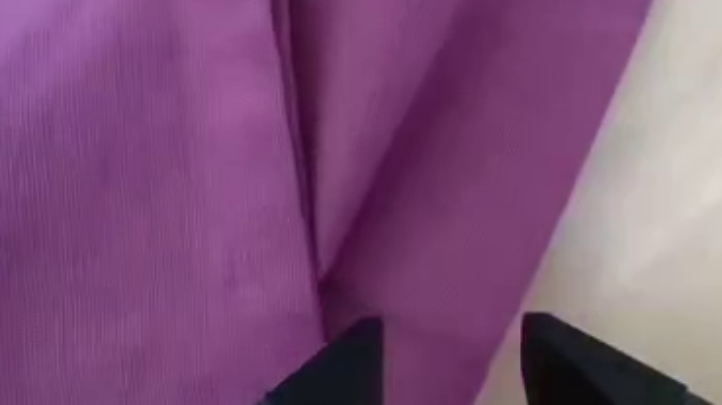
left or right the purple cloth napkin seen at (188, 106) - left
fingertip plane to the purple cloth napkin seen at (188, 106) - 4.0 cm
